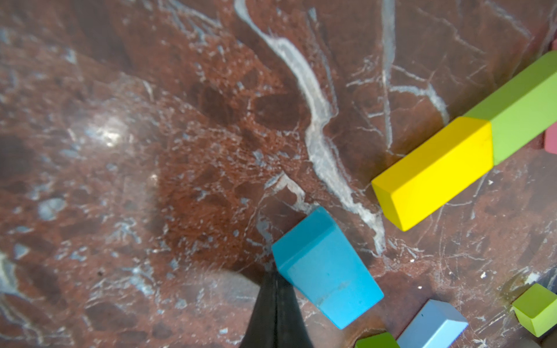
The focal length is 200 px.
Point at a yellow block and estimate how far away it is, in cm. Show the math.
Location: (451, 160)
Opposite edges: (420, 145), (456, 195)
Apparent size = √((456 − 420)² + (195 − 145)²) = 62 px
True size ≈ 2.7 cm
Distance = focal length × true size ÷ apparent size = 200 × 2.7 ÷ 62 = 8.7 cm
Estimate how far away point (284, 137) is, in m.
0.074
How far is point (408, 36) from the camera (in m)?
0.072
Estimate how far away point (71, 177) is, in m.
0.061
